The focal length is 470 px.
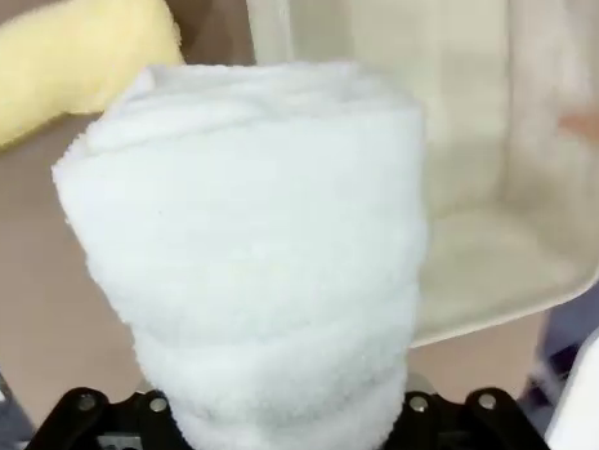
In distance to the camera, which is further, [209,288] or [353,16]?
[353,16]

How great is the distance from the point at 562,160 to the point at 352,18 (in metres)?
0.196

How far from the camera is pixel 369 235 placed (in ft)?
0.278

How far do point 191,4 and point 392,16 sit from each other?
0.466 feet

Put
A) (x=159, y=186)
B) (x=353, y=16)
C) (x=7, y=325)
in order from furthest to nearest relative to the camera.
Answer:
(x=7, y=325) > (x=353, y=16) > (x=159, y=186)

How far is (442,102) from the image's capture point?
351 millimetres

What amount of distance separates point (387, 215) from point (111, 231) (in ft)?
0.162

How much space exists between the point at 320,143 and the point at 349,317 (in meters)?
0.034

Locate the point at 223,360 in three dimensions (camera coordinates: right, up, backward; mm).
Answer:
(-14, -25, -84)

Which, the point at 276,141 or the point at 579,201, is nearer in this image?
the point at 276,141

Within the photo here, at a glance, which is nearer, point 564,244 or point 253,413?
point 253,413

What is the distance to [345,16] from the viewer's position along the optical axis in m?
0.308

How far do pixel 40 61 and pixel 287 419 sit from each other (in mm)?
231

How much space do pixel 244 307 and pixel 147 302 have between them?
1.8cm

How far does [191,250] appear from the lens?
0.251ft

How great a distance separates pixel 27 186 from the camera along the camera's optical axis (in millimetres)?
316

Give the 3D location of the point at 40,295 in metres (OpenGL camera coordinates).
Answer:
(-0.222, -0.060, -0.358)

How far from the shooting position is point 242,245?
7.7 centimetres

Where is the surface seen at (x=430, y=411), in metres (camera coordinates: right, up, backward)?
(0.032, -0.046, -0.106)

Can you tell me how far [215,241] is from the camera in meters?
0.076

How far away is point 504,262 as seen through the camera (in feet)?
1.088

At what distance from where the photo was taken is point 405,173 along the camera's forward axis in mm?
87

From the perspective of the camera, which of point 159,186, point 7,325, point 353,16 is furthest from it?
point 7,325
